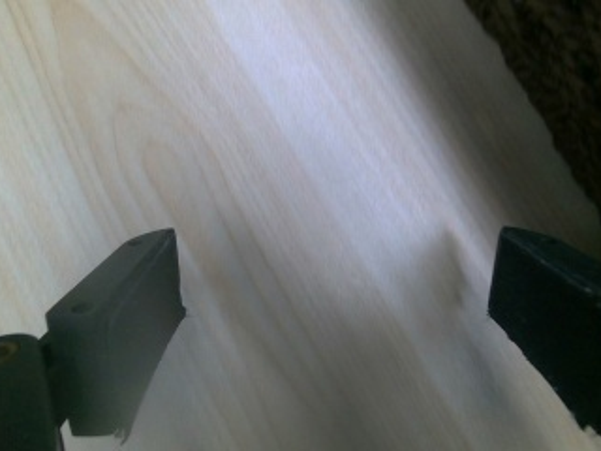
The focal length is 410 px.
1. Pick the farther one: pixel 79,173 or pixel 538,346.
Pixel 79,173.
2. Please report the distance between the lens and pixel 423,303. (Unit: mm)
116mm.
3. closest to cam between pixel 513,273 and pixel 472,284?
Pixel 513,273.
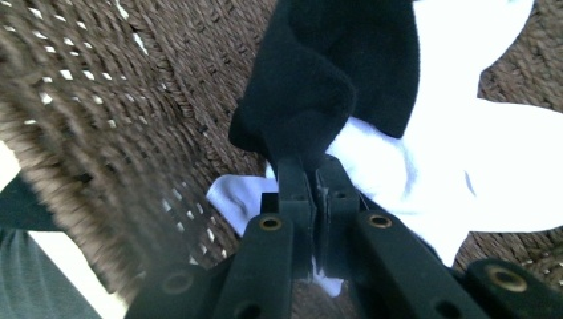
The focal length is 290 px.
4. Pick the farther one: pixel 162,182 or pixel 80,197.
Pixel 162,182.
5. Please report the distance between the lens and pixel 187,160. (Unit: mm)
162mm.
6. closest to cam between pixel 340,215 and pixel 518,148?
Pixel 340,215.
